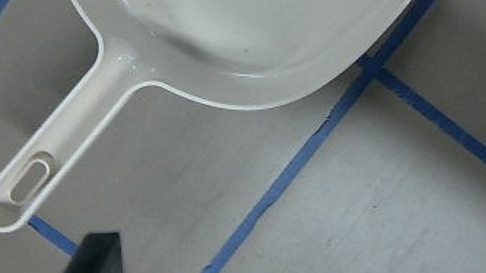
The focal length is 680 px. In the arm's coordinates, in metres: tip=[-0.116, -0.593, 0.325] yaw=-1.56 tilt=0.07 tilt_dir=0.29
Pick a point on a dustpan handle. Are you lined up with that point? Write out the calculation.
Dustpan handle: at (29, 177)
Spot straight below the gripper: (314, 74)
Offset right in the image: about -0.171 m
Offset up in the image: about -0.054 m
Image right, in the arm's axes = (cos(yaw), sin(yaw)) = (cos(-1.56), sin(-1.56)) = (0.011, -1.000)
Image up, in the arm's axes = (-sin(yaw), cos(yaw)) = (1.000, 0.011)
Move = offset right * image right + offset up * image up = -0.171 * (0.011, -1.000) + (-0.054) * (1.000, 0.011) = (-0.056, 0.170) m
Target = tip + move = (-0.116, -0.593) + (-0.056, 0.170) = (-0.172, -0.423) m
Distance to move = sqrt((-0.056)^2 + 0.170^2) = 0.179 m
Lined up (within 0.02 m)? 0.179 >= 0.02, so no
